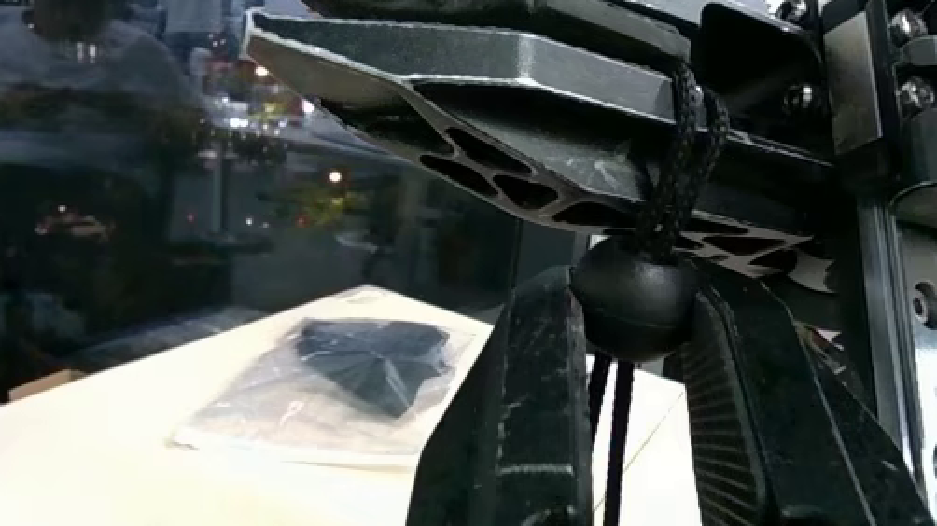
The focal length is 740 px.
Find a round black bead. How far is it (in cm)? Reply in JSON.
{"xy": [637, 301], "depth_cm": 8.8}
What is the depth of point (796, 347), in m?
0.08
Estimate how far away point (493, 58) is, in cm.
8.0
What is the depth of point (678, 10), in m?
0.09
